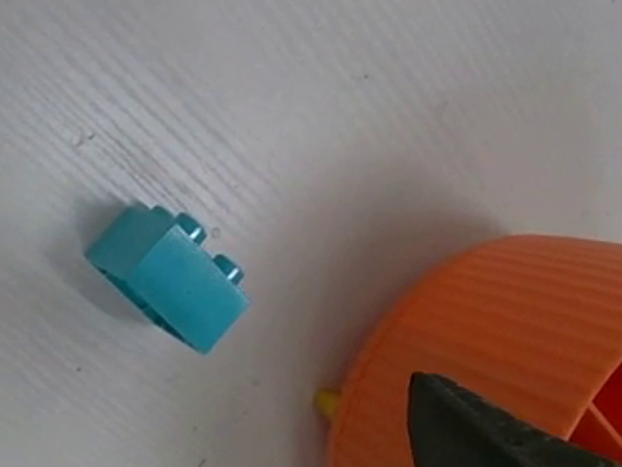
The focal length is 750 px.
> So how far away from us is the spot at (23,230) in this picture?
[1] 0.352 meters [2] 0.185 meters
[2] 0.185 meters
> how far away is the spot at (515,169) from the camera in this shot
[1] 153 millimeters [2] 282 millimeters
[2] 282 millimeters
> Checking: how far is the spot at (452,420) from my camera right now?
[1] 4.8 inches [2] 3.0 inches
[1] 4.8 inches
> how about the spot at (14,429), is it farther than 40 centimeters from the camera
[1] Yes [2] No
[2] No
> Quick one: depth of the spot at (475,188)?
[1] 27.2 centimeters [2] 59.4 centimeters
[1] 27.2 centimeters
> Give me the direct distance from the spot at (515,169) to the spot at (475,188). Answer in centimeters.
2.0 centimeters.
